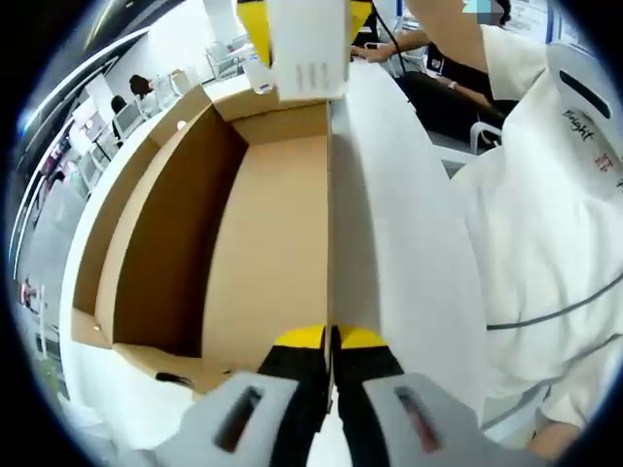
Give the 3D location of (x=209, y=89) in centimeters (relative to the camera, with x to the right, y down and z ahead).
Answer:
(-43.9, -55.6, 52.6)

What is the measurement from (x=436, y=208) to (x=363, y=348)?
0.173 meters

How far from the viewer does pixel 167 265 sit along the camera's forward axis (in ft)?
0.472

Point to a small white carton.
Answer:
(307, 49)

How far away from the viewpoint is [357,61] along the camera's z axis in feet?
1.508

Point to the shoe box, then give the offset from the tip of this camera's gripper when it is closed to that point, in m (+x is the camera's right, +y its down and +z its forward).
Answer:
(263, 224), offset (-0.062, -0.063, 0.078)

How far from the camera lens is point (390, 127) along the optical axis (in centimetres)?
26.3

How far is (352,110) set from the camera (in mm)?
295

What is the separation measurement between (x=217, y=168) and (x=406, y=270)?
0.803ft

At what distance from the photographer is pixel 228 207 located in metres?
0.219

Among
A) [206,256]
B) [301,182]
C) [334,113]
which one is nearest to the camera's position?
[206,256]

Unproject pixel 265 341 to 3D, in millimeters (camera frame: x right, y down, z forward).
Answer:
(-51, 87, 149)

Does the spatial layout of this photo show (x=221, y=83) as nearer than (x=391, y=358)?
No

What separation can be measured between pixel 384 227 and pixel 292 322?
0.120 metres

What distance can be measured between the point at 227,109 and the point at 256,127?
5.2 cm

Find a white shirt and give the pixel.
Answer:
[545, 194]

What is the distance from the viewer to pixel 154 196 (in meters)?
0.130

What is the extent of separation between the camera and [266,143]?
10.55 inches

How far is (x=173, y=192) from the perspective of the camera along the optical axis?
155 mm

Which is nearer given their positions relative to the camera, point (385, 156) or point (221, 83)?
point (385, 156)
